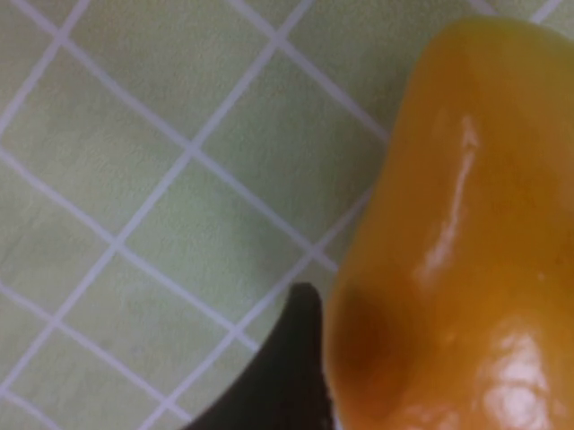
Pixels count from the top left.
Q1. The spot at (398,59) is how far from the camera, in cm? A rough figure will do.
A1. Around 15 centimeters.

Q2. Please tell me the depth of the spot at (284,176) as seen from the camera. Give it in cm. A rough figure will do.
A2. Its depth is about 17 centimeters.

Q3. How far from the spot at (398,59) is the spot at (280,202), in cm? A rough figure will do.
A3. Around 5 centimeters, point to point.

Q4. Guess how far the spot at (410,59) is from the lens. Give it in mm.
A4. Close to 153 millimeters.

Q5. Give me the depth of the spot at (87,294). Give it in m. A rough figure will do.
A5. The depth is 0.19 meters.

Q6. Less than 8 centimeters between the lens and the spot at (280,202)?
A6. no

